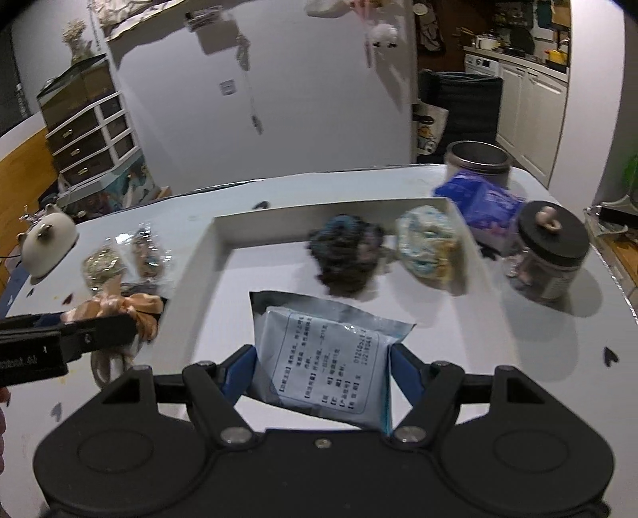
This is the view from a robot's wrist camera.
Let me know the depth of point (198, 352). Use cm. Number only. 29.5
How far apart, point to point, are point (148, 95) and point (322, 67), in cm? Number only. 71.0
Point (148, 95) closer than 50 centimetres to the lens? Nope.
